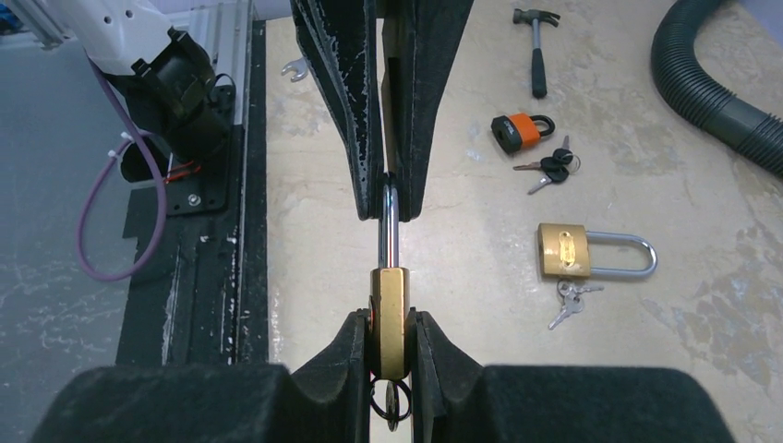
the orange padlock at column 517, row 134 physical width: 4.4 centimetres
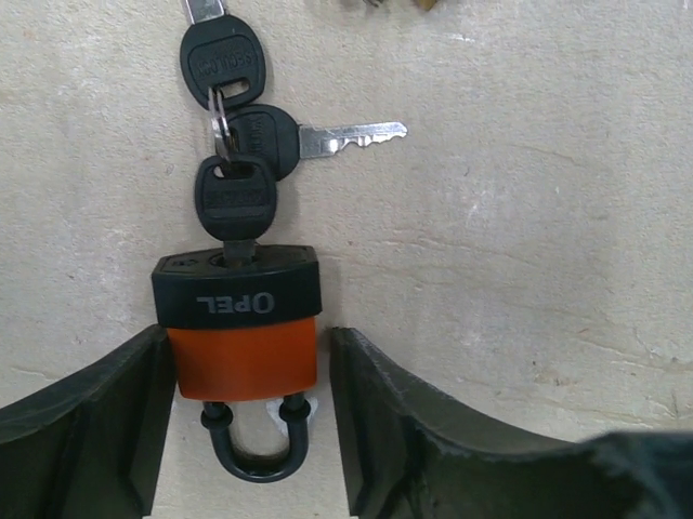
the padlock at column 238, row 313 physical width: 4.1 centimetres
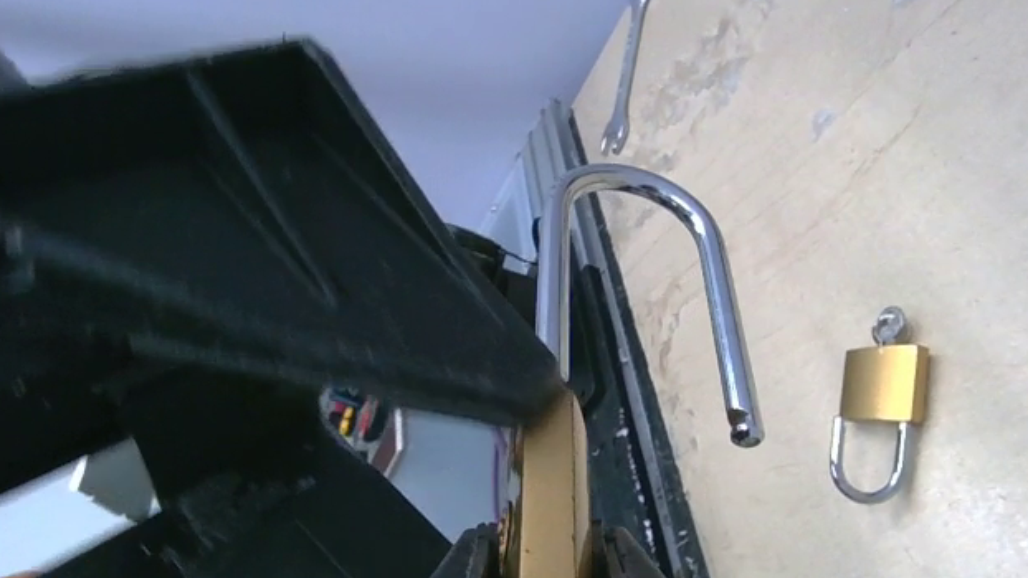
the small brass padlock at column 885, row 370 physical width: 3.5 centimetres
